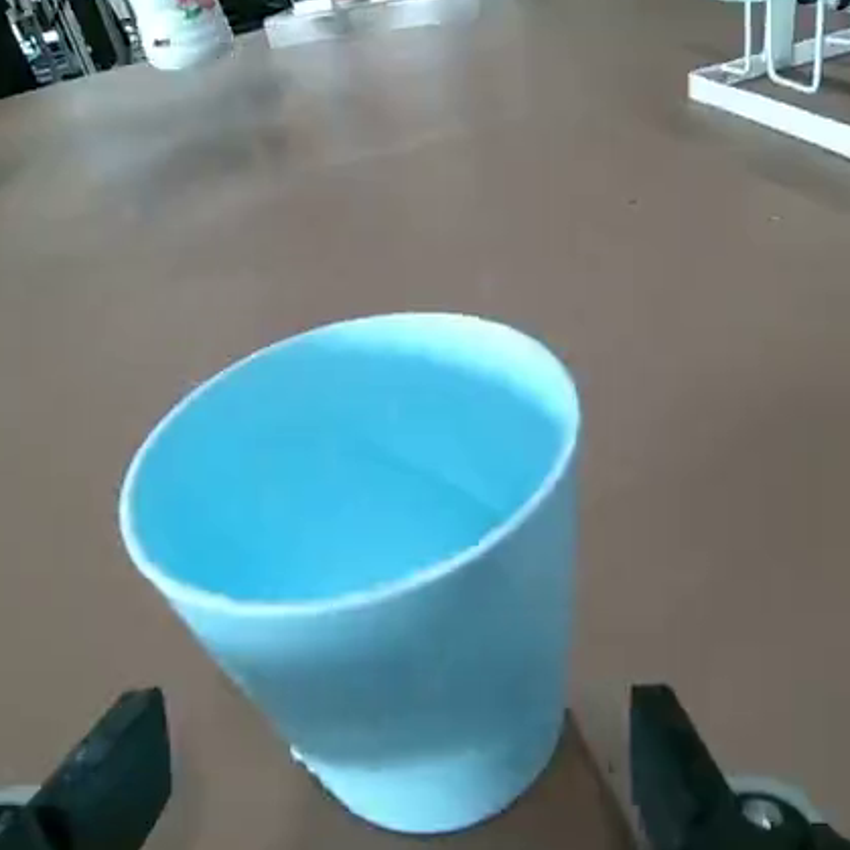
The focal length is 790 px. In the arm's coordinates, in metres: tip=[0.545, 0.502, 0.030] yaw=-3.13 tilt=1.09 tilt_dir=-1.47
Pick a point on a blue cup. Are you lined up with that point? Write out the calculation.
Blue cup: pixel (349, 508)
Where the gripper would land if lowered straight down: (430, 765)
Gap right in the picture ≈ -0.008 m
Gap up in the picture ≈ 0.029 m
Picture right, in the arm's axes = (cos(yaw), sin(yaw)) = (cos(-3.13), sin(-3.13)) = (-1.000, -0.012)
Picture up, in the arm's axes = (-sin(yaw), cos(yaw)) = (0.012, -1.000)
Move = gap right × picture right + gap up × picture up = -0.008 × (-1.000, -0.012) + 0.029 × (0.012, -1.000) = (0.008, -0.029) m
Target = tip + move = (0.545, 0.502) + (0.008, -0.029) = (0.553, 0.473) m
Length of the move = √(0.008² + (-0.029)²) = 0.030 m
Lined up (within 0.02 m)? 0.030 ≥ 0.02, so no
